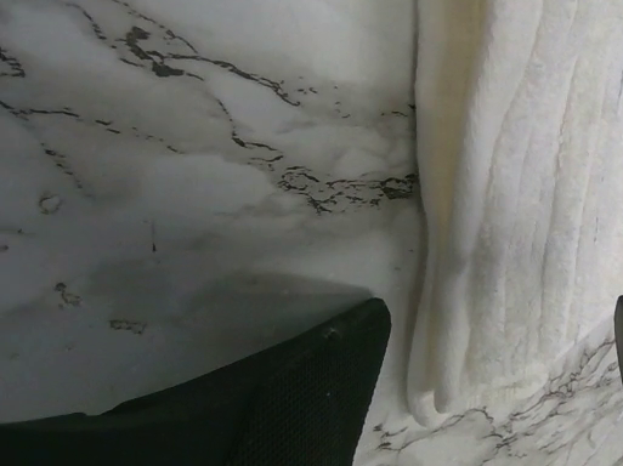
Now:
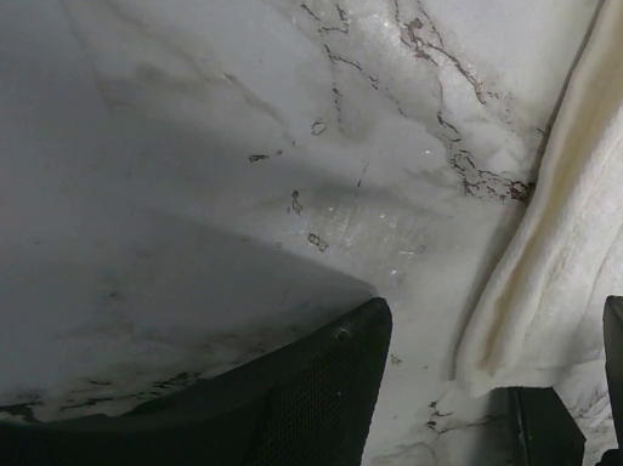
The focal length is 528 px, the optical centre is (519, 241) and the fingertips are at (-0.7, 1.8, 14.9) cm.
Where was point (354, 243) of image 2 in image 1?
[182, 312]
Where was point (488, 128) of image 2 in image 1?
[318, 131]
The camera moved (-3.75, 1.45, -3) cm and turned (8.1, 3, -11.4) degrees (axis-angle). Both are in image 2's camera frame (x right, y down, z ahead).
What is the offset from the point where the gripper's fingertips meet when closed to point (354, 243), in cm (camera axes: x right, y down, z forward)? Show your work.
Match in image 1: (182, 312)
Lens distortion: small
Without the rotation = (182, 312) rotated by (-8.1, -3, 11.4) degrees = (119, 318)
Disparity in x = 119 - 354 = -235 px
Pixels from centre = 119 - 519 = -400 px
Depth = (focal length * move right - pixels from centre * move ahead) / disparity = (528 * (-3.75) - (-400) * (-3)) / (-235) = (-1980 - 1200) / (-235) = -3180 / (-235) = 13.5 cm
Right of the camera = (x - centre x) * depth / focal length = (354 - 519) * 13.5 / 528 = -4.2 cm
Down from the camera = (y - centre y) * depth / focal length = (243 - 241) * 13.5 / 528 = 0.1 cm
Offset = (right, down, depth) - fingertips = (-4.2, 0.1, 13.5) - (-0.7, 1.8, 14.9) = (-3.5, -1.7, -1.4) cm
Between the fingers? no
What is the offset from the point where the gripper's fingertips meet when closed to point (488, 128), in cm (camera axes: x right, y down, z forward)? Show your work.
Match in image 1: (318, 131)
Lens distortion: small
Without the rotation = (318, 131) rotated by (-8.1, -3, 11.4) degrees = (310, 165)
Disparity in x = 310 - 488 = -178 px
Pixels from centre = 310 - 519 = -209 px
Depth = (focal length * move right - pixels from centre * move ahead) / disparity = (528 * (-3.75) - (-209) * (-3)) / (-178) = (-1980 - 627) / (-178) = -2607 / (-178) = 14.6 cm
Right of the camera = (x - centre x) * depth / focal length = (488 - 519) * 14.6 / 528 = -0.9 cm
Down from the camera = (y - centre y) * depth / focal length = (128 - 241) * 14.6 / 528 = -3.1 cm
Offset = (right, down, depth) - fingertips = (-0.9, -3.1, 14.6) - (-0.7, 1.8, 14.9) = (-0.2, -4.9, -0.3) cm
Between the fingers? no
